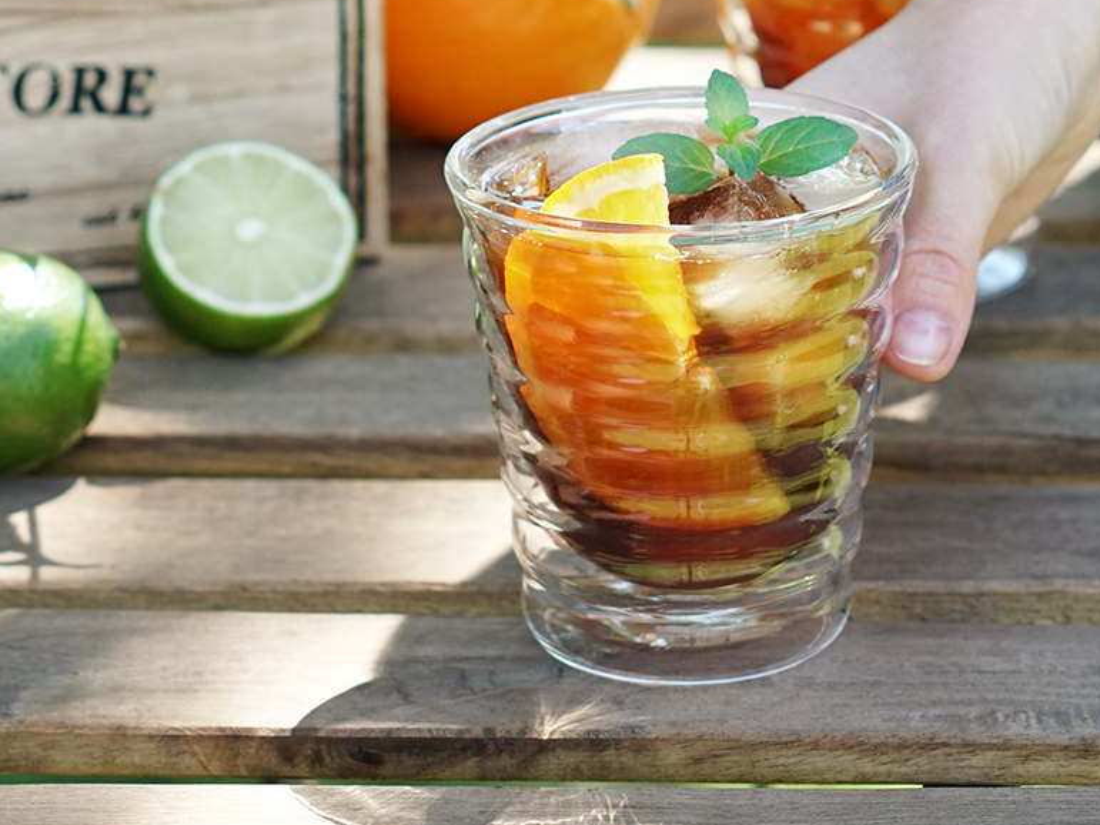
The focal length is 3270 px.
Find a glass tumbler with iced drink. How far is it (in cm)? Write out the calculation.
Pixel: (684, 366)
Edges: (679, 89), (688, 681)
Size in pixels = sqrt((688 - 679)^2 + (681 - 89)^2) = 592 px
True size: about 10.4 cm
Distance from the camera = focal length * true size / size in pixels = 3270 * 10.4 / 592 = 57.4 cm
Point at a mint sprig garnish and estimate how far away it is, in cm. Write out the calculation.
Pixel: (742, 143)
Edges: (614, 154), (855, 137)
Size in pixels = sqrt((855 - 614)^2 + (154 - 137)^2) = 242 px
True size: about 4.3 cm
Distance from the camera = focal length * true size / size in pixels = 3270 * 4.3 / 242 = 58.1 cm
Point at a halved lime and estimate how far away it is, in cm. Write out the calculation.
Pixel: (246, 247)
Edges: (140, 261), (357, 229)
Size in pixels = sqrt((357 - 140)^2 + (261 - 229)^2) = 219 px
True size: about 4.8 cm
Distance from the camera = focal length * true size / size in pixels = 3270 * 4.8 / 219 = 71.7 cm
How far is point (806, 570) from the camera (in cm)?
59.3
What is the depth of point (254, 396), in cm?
69.4
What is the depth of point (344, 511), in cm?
65.1
